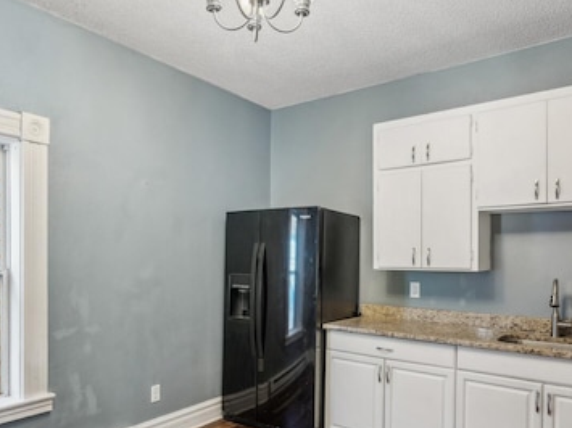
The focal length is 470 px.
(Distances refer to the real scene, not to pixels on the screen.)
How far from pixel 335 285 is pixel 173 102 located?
185 centimetres

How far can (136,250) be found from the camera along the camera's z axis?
3.23 metres

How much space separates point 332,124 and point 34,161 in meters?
2.48

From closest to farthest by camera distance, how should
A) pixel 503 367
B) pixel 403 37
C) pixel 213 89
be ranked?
pixel 503 367
pixel 403 37
pixel 213 89

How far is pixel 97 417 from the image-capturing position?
2.86 m

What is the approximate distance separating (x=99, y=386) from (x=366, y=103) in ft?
9.92

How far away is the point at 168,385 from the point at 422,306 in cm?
203

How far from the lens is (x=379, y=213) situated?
3575 mm

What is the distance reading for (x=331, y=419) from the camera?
330cm

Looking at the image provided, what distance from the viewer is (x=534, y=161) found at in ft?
9.73

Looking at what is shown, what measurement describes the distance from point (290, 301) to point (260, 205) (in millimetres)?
1262

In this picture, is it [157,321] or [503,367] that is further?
[157,321]

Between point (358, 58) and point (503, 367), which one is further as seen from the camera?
point (358, 58)

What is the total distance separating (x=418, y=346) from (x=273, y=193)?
215 cm

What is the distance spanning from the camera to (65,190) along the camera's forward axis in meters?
2.84

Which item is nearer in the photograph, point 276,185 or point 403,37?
point 403,37

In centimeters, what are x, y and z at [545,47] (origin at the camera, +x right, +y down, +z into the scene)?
(170, -108, 330)

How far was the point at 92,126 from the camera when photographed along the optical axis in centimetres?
303

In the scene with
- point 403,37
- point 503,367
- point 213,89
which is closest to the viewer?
point 503,367

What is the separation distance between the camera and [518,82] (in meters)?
3.38

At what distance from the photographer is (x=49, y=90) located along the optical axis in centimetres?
282

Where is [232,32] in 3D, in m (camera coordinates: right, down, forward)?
(-0.34, -1.13, 3.10)

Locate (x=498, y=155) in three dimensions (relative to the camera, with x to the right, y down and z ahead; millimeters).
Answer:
(1351, -360, 3103)
